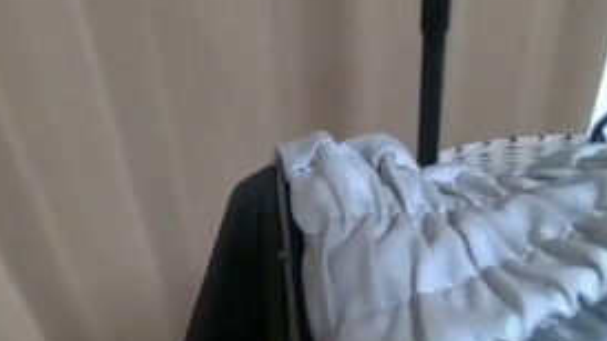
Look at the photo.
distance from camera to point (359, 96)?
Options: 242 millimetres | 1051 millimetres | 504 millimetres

1051 millimetres

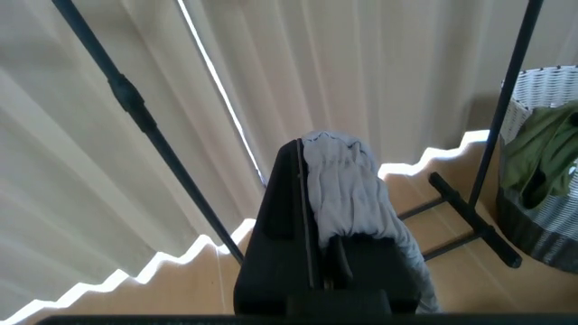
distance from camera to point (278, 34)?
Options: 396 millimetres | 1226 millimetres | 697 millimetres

697 millimetres

